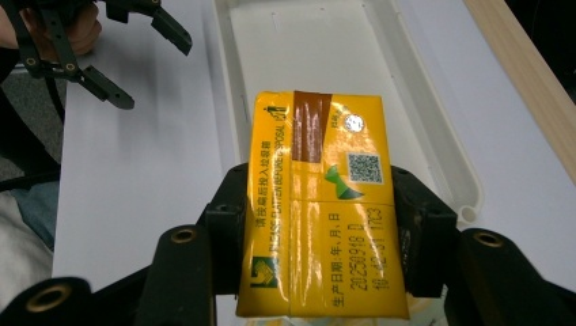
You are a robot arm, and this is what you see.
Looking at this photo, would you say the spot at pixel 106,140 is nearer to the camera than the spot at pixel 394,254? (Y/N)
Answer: N
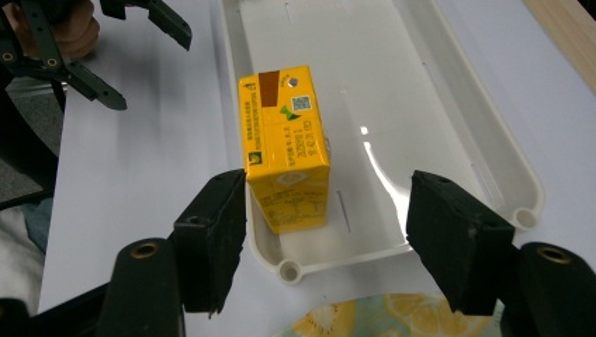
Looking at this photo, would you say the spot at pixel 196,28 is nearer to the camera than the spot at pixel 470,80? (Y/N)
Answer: N
